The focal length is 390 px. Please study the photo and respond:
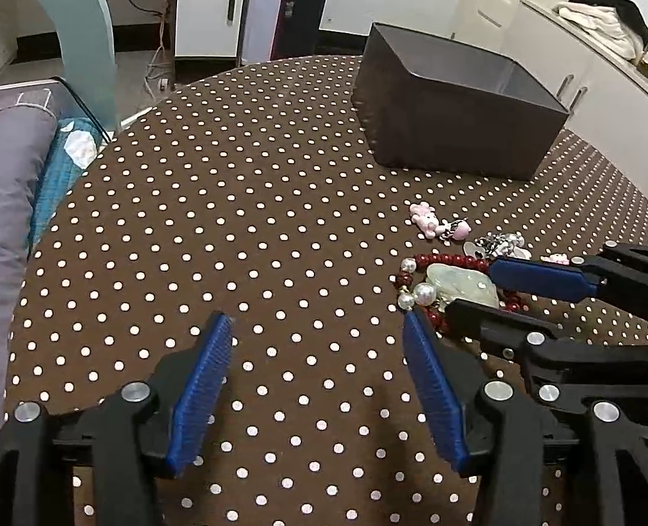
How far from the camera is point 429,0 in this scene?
6.247 ft

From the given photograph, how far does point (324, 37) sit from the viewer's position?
1.987 metres

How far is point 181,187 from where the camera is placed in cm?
19.4

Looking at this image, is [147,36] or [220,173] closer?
[220,173]

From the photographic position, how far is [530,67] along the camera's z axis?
106.0cm

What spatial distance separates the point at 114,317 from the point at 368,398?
108mm

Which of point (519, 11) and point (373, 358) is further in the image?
point (519, 11)

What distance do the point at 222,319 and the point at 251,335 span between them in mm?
42

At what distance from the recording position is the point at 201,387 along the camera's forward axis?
87 millimetres

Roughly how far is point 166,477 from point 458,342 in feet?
0.469

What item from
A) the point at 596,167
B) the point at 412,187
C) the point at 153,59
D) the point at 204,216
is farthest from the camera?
the point at 153,59

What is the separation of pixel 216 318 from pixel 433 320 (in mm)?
104

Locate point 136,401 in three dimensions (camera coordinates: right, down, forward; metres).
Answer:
(-0.040, 0.031, 0.073)

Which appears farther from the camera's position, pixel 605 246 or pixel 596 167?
pixel 596 167

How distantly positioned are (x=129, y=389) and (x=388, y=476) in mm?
99

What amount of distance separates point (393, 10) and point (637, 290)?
238.1 centimetres

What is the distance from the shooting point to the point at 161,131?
21.8cm

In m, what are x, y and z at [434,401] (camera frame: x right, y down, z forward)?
(0.026, 0.034, 0.087)

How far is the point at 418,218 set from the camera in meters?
0.211

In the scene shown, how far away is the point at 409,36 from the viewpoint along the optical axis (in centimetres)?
25.3

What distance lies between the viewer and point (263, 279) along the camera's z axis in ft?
0.563

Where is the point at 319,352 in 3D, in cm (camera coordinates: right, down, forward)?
(-0.2, 3.7, 15.5)

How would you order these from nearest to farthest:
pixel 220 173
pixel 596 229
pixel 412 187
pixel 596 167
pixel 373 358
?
pixel 373 358
pixel 220 173
pixel 412 187
pixel 596 229
pixel 596 167
